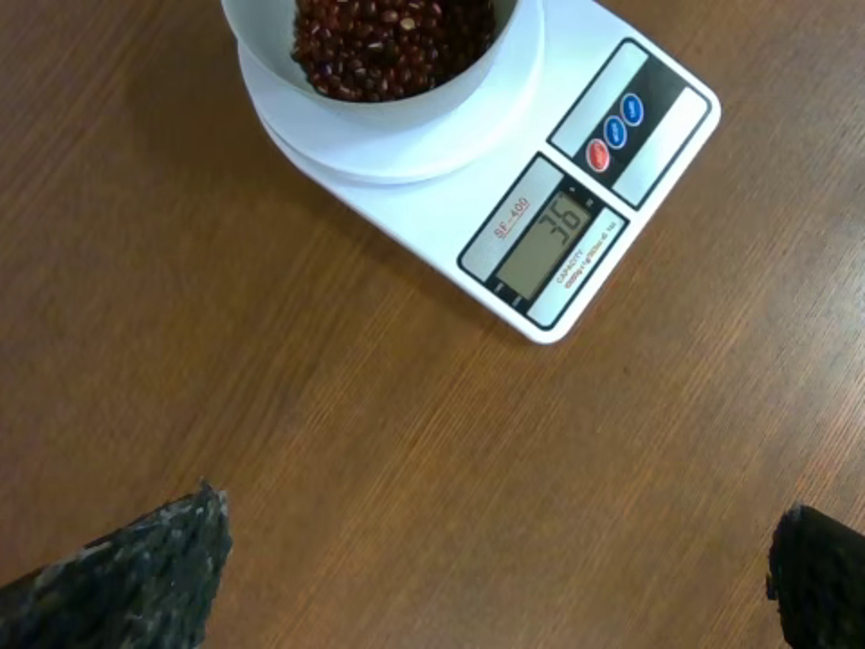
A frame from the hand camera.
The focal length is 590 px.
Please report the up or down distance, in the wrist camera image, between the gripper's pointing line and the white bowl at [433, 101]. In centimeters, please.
up by 5.0 centimeters
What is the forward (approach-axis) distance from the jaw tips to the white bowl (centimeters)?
18.0 centimeters
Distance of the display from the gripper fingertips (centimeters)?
20.6 centimeters
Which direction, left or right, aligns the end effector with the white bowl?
left
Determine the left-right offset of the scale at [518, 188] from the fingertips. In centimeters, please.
right by 0.4 centimeters
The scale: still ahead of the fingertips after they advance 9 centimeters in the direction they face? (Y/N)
Y
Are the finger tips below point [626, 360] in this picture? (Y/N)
Y
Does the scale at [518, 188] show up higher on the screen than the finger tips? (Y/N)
Y
